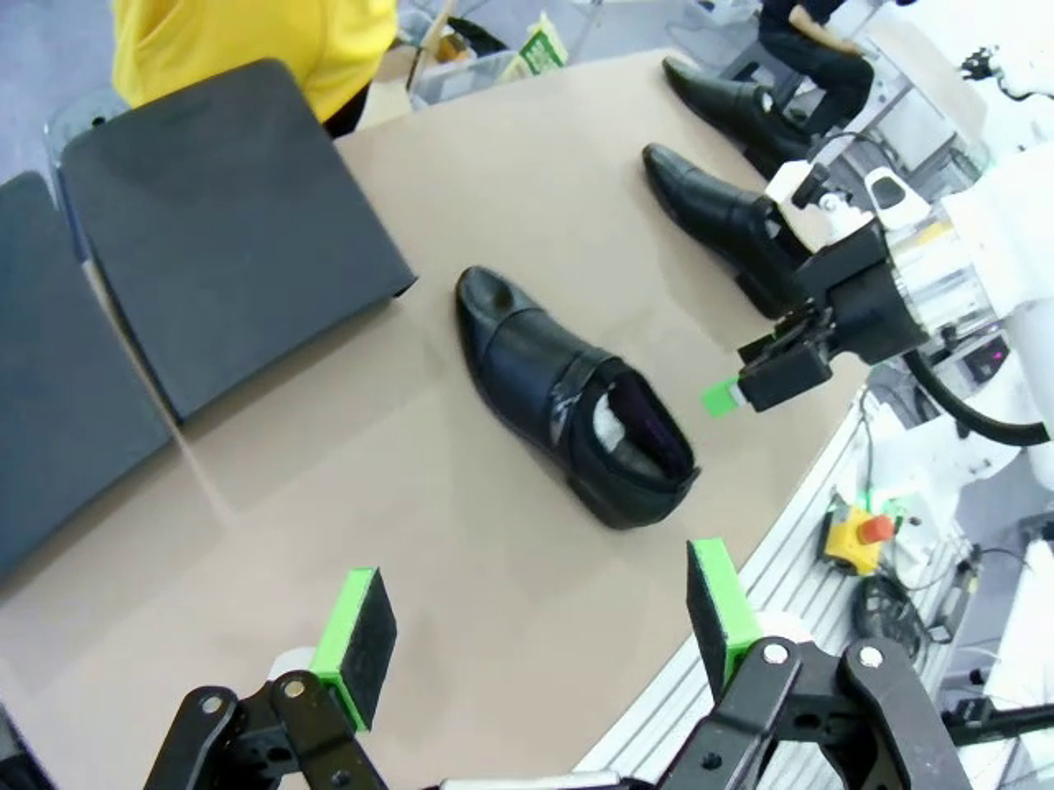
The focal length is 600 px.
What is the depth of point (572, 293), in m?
0.60
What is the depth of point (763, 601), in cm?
70.1
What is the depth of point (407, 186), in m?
0.58
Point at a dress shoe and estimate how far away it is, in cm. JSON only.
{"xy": [565, 394], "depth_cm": 46.1}
